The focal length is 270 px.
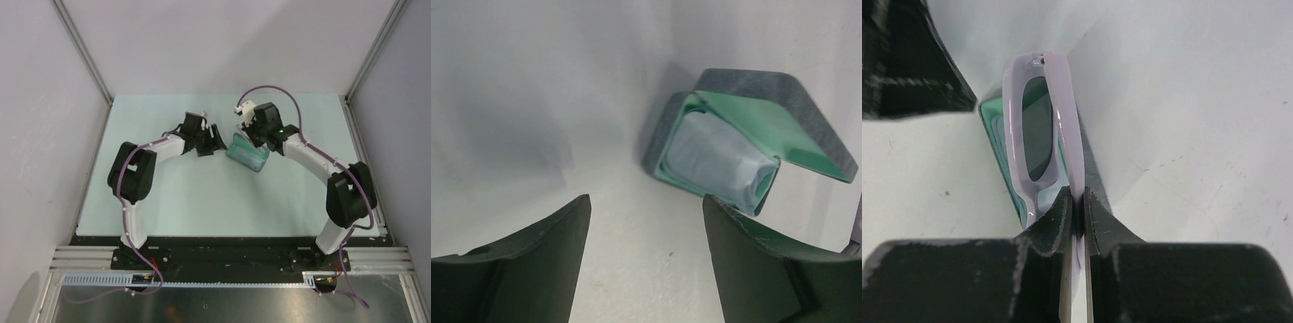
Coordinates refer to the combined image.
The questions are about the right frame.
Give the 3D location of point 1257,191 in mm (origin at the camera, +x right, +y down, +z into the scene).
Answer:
(224, 37, 327)

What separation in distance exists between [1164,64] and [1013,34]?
0.17 meters

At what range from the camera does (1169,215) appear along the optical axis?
30.6cm

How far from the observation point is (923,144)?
0.26 m

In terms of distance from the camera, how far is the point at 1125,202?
0.30 m

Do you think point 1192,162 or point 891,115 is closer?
point 891,115

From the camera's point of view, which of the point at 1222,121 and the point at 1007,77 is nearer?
the point at 1007,77

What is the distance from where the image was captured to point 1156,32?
29.6 cm

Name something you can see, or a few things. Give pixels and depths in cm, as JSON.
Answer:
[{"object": "sunglasses", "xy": [1039, 127], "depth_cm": 13.4}]

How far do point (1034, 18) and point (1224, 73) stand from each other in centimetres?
22.6

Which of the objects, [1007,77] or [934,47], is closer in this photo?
[1007,77]

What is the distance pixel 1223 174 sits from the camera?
0.32 meters

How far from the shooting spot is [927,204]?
0.26 metres

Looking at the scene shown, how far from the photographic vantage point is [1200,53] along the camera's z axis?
306 mm

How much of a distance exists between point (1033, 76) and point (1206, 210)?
278 millimetres

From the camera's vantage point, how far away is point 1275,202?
13.11 inches

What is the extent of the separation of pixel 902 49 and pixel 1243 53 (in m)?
0.35

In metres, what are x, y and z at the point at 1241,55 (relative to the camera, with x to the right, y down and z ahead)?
(0.197, -0.127, 0.316)
